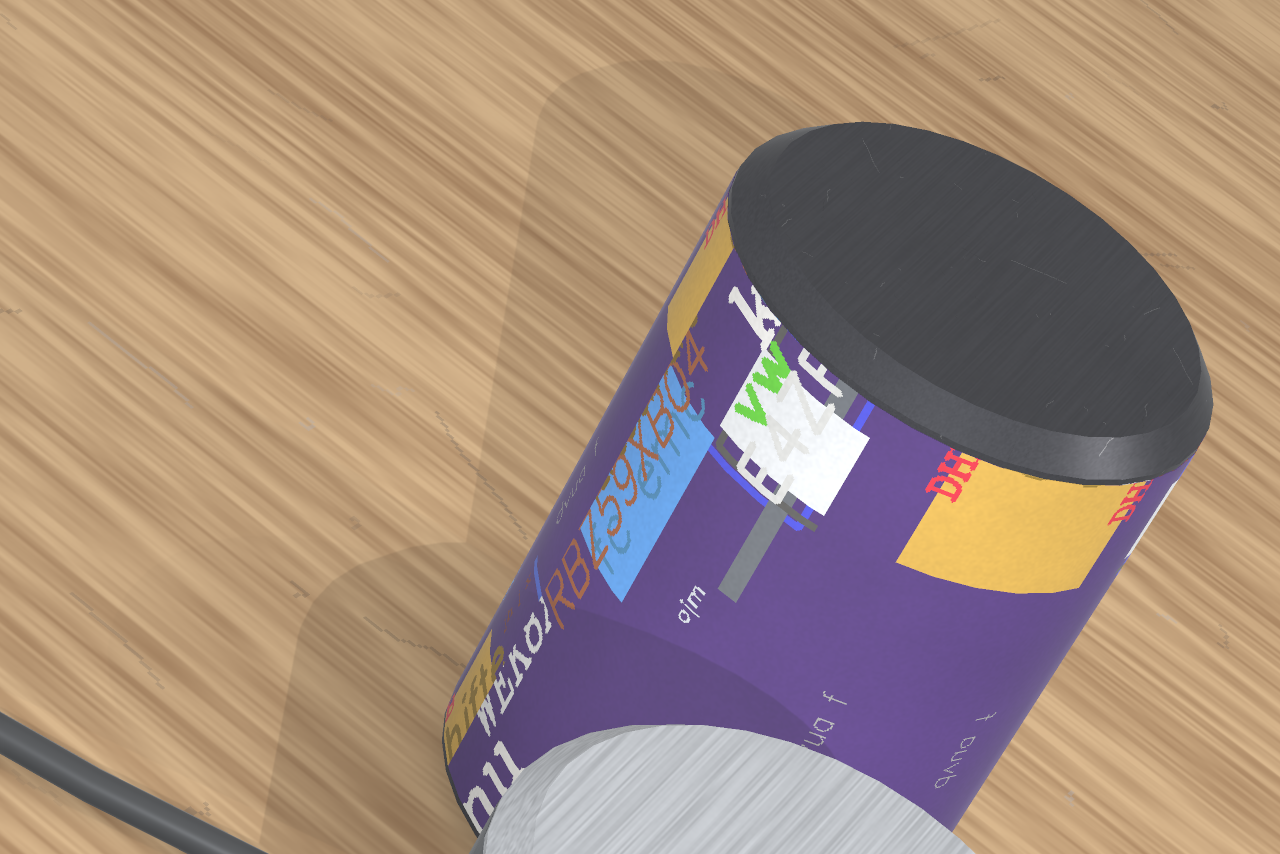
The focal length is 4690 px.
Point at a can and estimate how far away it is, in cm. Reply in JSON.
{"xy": [850, 475], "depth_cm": 62.2}
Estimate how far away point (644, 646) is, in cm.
64.8
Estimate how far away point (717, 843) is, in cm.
52.2
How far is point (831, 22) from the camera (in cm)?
92.0
